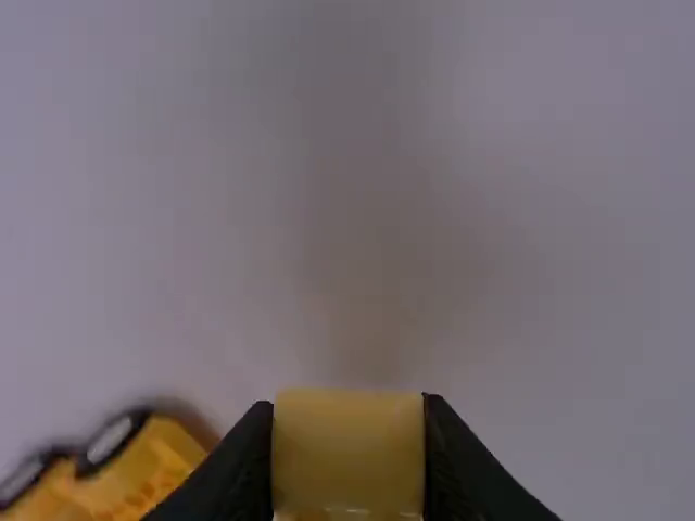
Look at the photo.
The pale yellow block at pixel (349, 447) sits 13 millimeters from the gripper's fingertips.
